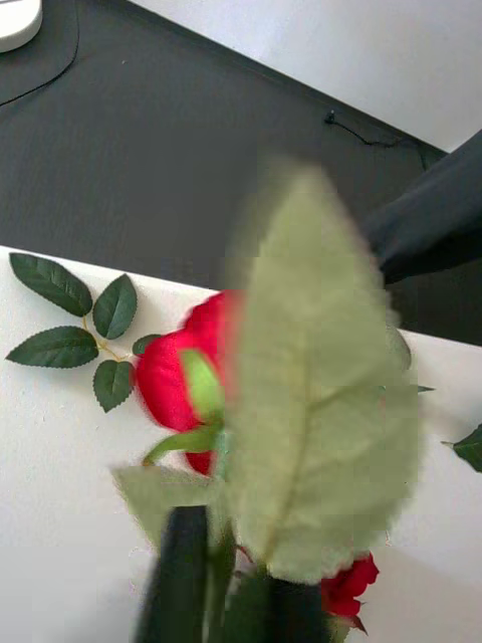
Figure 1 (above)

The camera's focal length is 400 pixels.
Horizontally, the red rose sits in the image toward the right.
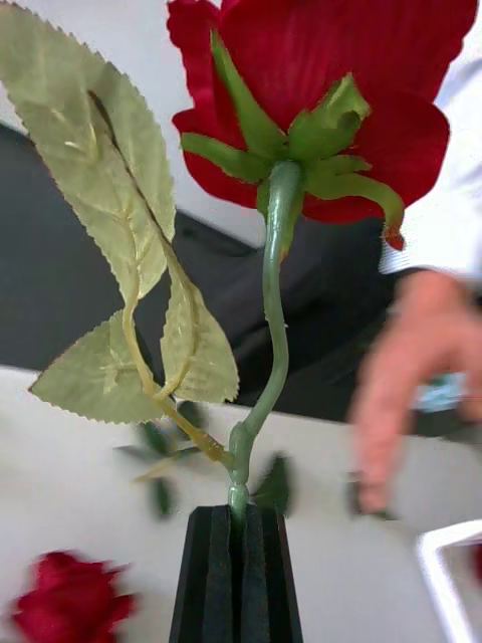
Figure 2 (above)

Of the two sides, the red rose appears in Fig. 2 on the left.
